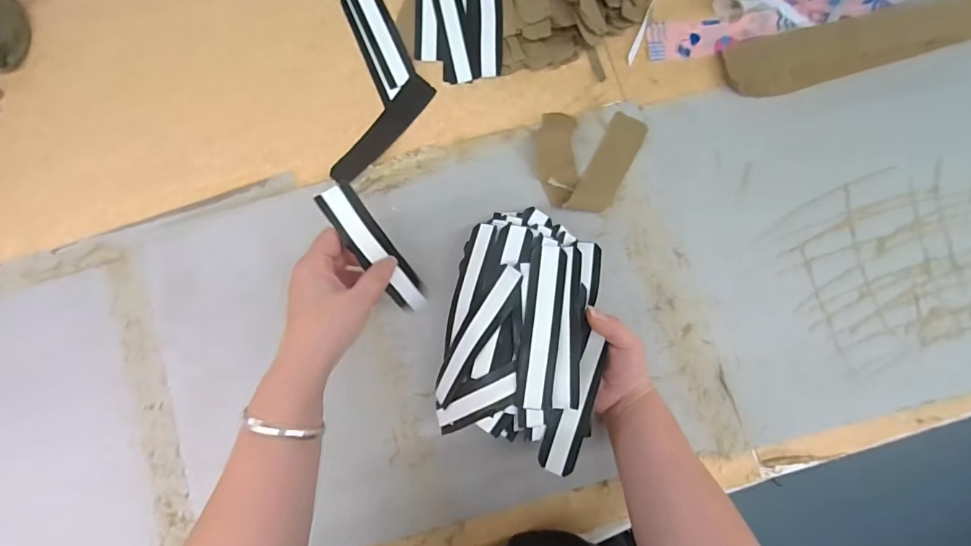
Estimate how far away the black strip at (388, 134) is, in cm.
47.7
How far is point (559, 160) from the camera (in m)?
0.45
